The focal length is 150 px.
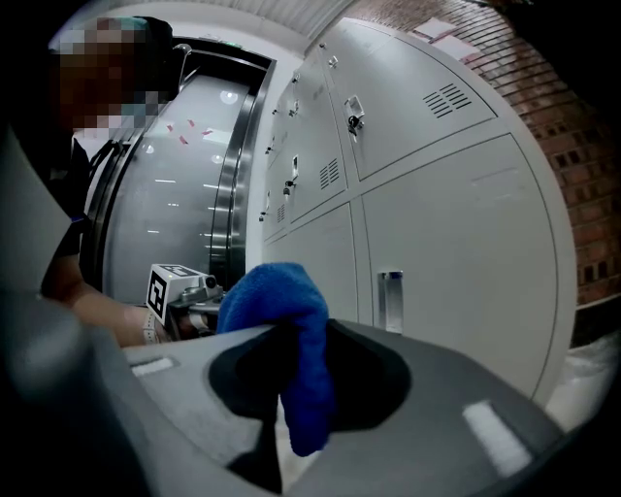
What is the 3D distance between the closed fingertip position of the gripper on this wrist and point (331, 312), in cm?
22.9

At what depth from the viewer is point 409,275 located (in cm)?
18.7

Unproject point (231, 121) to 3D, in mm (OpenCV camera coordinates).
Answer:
(-667, -1051, 911)

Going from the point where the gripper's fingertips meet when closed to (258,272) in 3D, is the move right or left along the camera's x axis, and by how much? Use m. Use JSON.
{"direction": "left", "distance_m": 0.027}

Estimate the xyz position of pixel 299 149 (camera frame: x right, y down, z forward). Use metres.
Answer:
(-0.046, -0.374, 0.501)

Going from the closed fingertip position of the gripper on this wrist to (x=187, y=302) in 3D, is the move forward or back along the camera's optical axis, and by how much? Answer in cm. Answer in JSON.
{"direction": "forward", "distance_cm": 4.1}

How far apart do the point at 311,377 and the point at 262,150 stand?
3.681ft

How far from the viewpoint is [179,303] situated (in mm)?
145

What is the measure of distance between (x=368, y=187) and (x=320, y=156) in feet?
0.705

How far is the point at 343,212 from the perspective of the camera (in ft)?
0.998

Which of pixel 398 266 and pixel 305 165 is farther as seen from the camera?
pixel 305 165

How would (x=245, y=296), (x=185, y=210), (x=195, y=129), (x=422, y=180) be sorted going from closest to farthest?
(x=245, y=296) < (x=422, y=180) < (x=185, y=210) < (x=195, y=129)

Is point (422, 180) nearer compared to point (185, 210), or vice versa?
point (422, 180)

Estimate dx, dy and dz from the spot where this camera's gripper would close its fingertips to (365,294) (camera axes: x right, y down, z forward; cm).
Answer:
(10.3, 3.1, 14.0)

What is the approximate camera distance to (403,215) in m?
0.200

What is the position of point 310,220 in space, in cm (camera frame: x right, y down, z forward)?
(-0.1, -7.4, 40.0)

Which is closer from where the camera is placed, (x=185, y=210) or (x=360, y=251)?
(x=360, y=251)

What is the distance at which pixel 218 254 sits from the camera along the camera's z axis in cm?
69.6

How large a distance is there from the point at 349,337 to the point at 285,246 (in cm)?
45.8

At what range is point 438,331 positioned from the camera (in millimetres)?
143

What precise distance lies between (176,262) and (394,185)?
3.255 ft

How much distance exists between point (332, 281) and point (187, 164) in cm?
117.7

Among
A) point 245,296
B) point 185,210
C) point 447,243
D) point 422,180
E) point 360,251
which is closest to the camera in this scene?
point 245,296

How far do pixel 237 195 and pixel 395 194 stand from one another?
79.2 centimetres

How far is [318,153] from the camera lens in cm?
39.3

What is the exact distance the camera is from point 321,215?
1.193ft

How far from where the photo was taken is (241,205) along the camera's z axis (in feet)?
2.434
